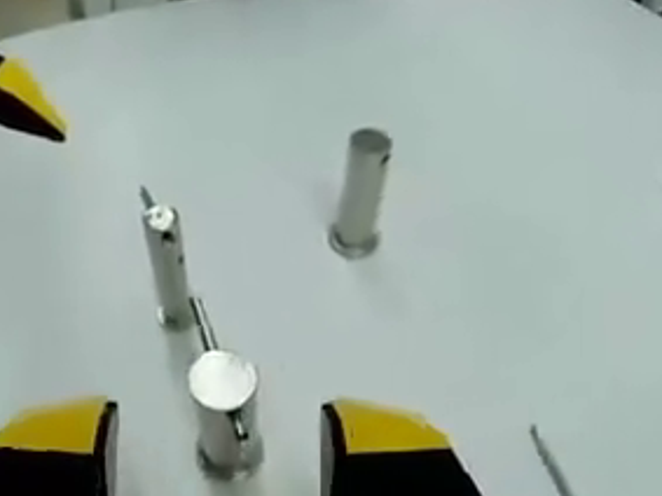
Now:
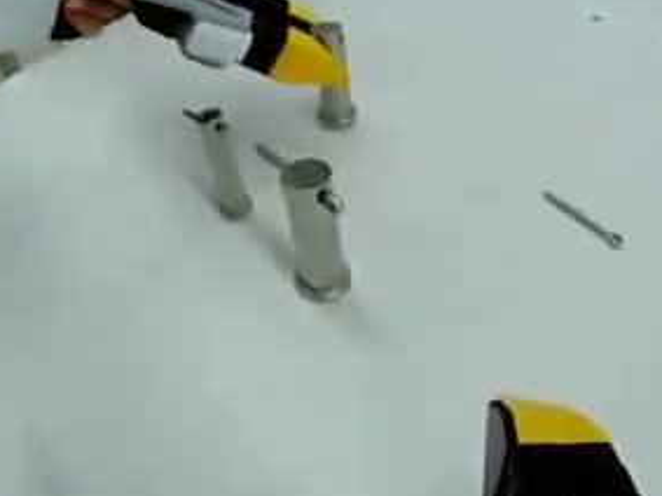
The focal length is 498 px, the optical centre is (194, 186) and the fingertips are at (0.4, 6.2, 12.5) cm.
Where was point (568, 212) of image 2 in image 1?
[546, 463]
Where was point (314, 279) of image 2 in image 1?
[215, 458]
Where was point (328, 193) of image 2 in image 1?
[245, 416]
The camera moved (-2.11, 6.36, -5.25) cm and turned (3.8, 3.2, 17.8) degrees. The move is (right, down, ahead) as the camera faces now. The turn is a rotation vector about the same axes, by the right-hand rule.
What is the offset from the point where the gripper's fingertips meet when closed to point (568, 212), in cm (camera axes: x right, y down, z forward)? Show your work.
Match in image 1: (546, 463)
Lens distortion: too large to triangulate
Estimated depth ≈ 19.9 cm
Right of the camera ≈ 18.9 cm
Down from the camera ≈ 1.3 cm
Offset = (right, down, depth) − fingertips = (18.9, 1.3, 19.9) − (0.4, 6.2, 12.5) = (18.5, -4.9, 7.4) cm
Would the fingertips close on that exact spot? no
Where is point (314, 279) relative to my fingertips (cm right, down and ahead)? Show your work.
Match in image 1: (215, 458)
Lens distortion: too large to triangulate
Estimated depth ≈ 20.8 cm
Right of the camera ≈ 5.2 cm
Down from the camera ≈ 4.0 cm
Offset = (right, down, depth) − fingertips = (5.2, 4.0, 20.8) − (0.4, 6.2, 12.5) = (4.8, -2.2, 8.3) cm
Would the fingertips close on that exact spot? no
